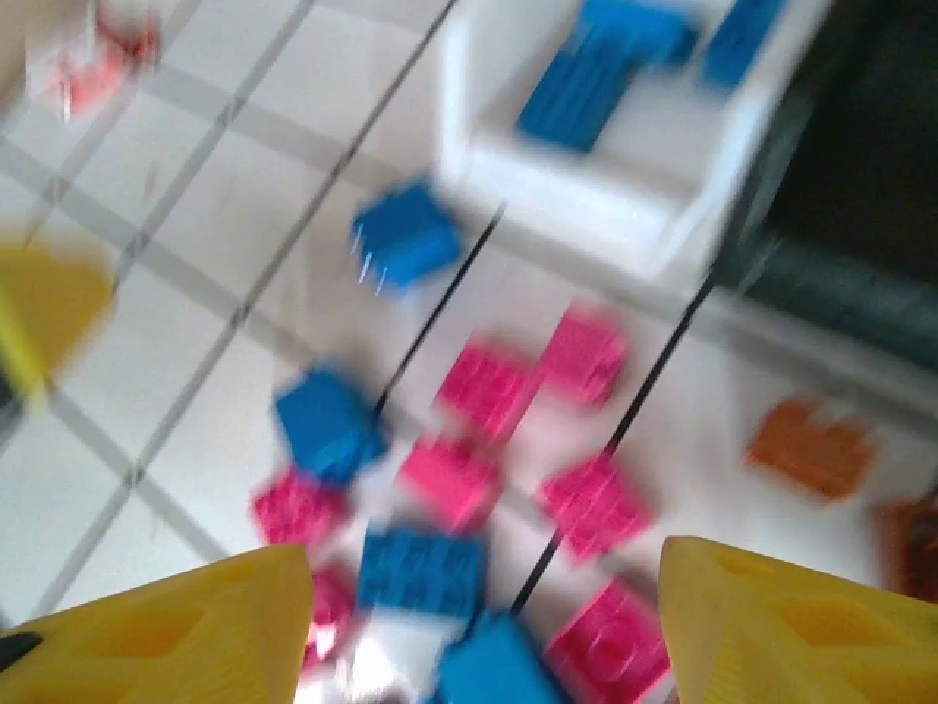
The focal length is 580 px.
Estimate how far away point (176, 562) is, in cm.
27.8
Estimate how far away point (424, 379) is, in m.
0.265
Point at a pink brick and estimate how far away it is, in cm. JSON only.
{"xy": [607, 656], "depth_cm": 19.1}
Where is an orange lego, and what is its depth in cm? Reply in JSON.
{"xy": [828, 458], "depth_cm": 17.9}
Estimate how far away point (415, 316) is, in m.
0.276
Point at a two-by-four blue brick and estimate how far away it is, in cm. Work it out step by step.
Location: (428, 572)
Edges: (361, 566), (484, 579)
Size in pixels = sqrt((484 - 361)^2 + (579 - 566)^2) = 124 px
Real size ≈ 4.9 cm
Depth = focal length * real size / size in pixels = 580 * 4.9 / 124 = 22.9 cm
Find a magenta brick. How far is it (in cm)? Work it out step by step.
Location: (458, 480)
Edges: (431, 507), (472, 452)
Size in pixels = sqrt((472 - 431)^2 + (507 - 452)^2) = 69 px
Real size ≈ 2.7 cm
Depth = focal length * real size / size in pixels = 580 * 2.7 / 69 = 22.7 cm
